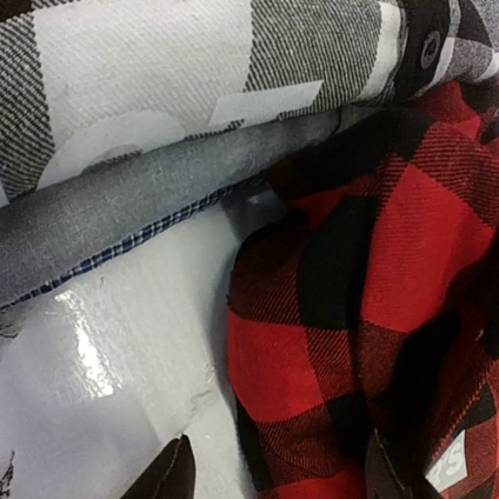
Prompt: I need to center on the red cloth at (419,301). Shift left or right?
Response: Right.

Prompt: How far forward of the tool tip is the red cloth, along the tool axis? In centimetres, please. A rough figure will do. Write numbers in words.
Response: Two centimetres.

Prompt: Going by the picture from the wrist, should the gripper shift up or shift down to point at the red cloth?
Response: Up.

